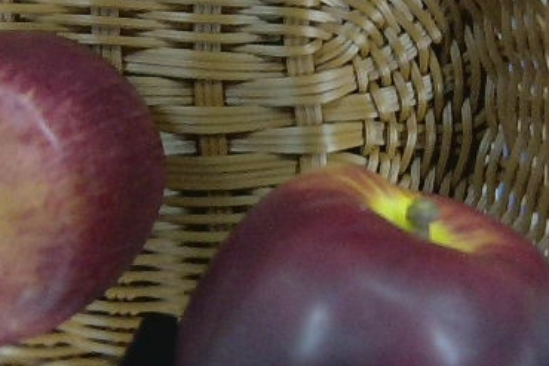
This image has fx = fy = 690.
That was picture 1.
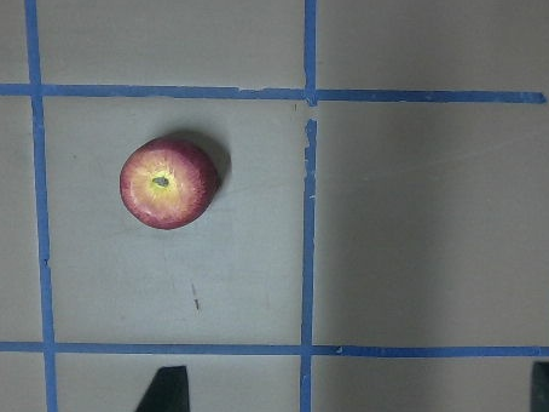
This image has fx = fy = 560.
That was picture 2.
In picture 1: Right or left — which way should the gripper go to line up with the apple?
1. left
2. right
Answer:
1
